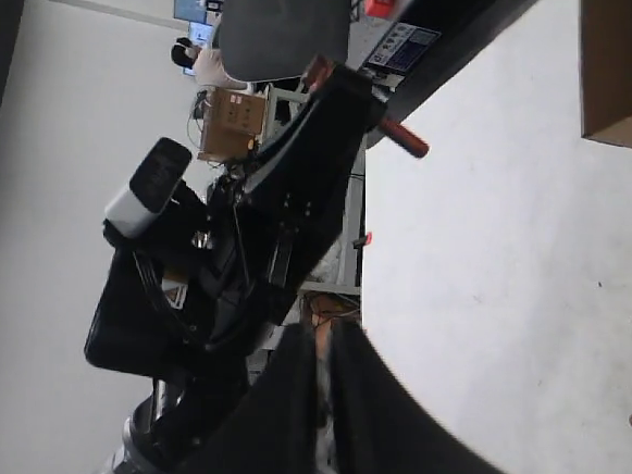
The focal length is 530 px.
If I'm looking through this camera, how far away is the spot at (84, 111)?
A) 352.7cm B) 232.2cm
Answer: A)
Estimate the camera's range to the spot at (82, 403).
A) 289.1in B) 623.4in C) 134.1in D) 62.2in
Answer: C)
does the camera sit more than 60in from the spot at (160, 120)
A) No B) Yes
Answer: B)
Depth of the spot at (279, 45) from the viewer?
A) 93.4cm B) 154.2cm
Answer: B)
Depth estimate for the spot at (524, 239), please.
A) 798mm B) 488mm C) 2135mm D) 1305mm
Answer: B)
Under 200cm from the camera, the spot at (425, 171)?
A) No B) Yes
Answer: B)
